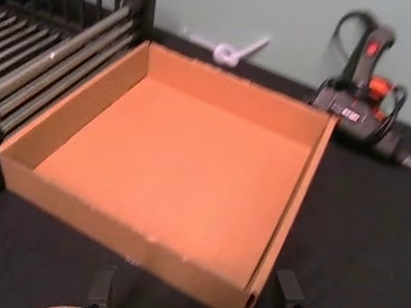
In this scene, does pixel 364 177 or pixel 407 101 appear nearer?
pixel 364 177

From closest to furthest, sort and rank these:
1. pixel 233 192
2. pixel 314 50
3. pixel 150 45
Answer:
pixel 233 192
pixel 150 45
pixel 314 50

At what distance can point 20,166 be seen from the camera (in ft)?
0.861

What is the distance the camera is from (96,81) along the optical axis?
344mm

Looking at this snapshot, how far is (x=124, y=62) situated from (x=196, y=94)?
81 millimetres

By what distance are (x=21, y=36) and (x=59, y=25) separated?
0.045 metres

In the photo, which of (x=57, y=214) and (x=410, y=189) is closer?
(x=57, y=214)

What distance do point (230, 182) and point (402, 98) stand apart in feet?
0.588

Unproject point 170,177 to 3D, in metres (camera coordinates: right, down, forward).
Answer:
(-0.029, 0.020, 0.326)

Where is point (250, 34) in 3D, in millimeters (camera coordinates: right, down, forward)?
(51, -138, 465)

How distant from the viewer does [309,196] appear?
0.338m

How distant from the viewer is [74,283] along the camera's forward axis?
24.7cm

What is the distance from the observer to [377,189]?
35.7cm

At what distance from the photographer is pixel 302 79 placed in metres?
0.466

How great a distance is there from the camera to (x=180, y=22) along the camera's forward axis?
502 mm

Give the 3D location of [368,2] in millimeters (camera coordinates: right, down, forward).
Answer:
(155, -145, 390)

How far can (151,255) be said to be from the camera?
0.247 metres

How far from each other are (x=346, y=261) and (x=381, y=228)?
2.05 inches

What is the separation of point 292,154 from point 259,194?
2.57 inches

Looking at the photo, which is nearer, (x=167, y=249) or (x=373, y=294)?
(x=167, y=249)

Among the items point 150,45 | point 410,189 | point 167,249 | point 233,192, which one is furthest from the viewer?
point 150,45

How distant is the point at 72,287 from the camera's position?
245mm

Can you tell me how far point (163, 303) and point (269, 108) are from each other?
0.688 ft
